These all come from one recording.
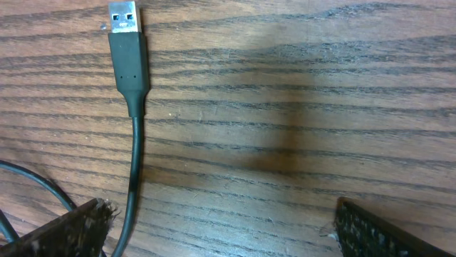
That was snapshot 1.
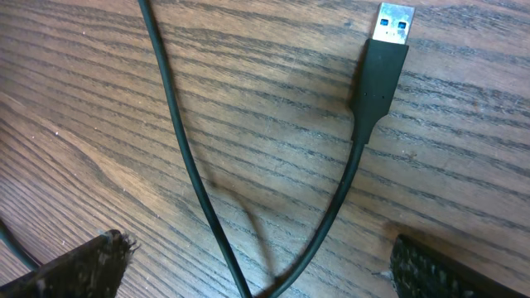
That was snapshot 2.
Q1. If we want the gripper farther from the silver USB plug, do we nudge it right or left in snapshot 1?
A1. Right.

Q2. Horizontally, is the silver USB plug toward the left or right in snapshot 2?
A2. Right.

